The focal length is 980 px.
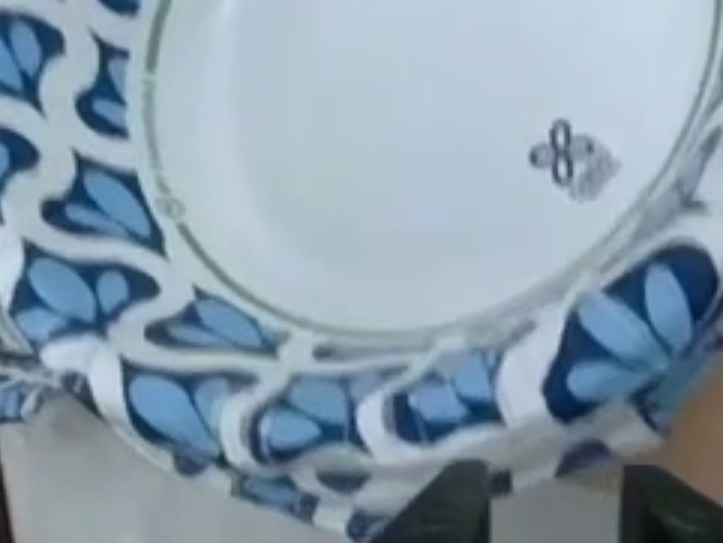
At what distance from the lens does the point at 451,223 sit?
202mm

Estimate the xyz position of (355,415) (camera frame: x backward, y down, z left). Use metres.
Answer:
(-0.156, 0.023, 0.001)

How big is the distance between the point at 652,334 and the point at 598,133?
0.065 metres

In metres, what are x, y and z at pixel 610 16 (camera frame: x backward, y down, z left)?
(-0.198, -0.052, -0.051)

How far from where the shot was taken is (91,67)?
0.750ft

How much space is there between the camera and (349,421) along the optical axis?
15.6cm

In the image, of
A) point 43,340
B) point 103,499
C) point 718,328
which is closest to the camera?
point 718,328

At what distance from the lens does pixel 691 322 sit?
134 mm

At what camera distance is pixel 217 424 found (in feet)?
0.558

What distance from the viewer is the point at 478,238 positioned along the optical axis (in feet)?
0.643

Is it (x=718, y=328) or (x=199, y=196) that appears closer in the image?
(x=718, y=328)

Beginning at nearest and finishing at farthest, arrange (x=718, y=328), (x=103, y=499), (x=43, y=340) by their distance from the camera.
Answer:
(x=718, y=328)
(x=43, y=340)
(x=103, y=499)

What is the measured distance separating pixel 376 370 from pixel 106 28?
11.2 centimetres

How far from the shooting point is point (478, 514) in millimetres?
88

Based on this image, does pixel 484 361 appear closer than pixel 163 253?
Yes

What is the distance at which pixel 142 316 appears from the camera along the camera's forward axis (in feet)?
0.650

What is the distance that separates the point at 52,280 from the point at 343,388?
69mm

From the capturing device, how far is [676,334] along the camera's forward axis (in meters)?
0.134

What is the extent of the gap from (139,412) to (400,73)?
0.098 meters

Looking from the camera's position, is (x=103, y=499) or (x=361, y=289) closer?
(x=361, y=289)

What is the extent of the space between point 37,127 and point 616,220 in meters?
0.124

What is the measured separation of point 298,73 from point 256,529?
25.0 cm

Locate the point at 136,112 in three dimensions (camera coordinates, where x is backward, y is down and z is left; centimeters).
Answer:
(-23.3, -3.6, 5.1)
